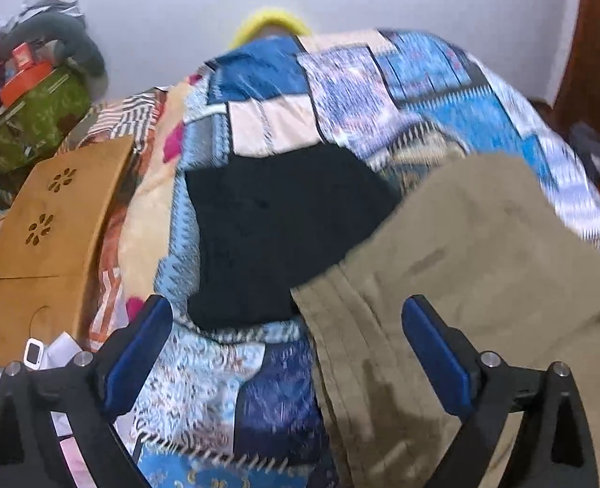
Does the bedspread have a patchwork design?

Yes, it does.

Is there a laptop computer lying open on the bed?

No, there is no laptop computer visible on the bed.

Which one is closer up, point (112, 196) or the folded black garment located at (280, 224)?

I'd say the folded black garment located at (280, 224).

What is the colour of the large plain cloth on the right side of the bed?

The large plain cloth is khaki brown.

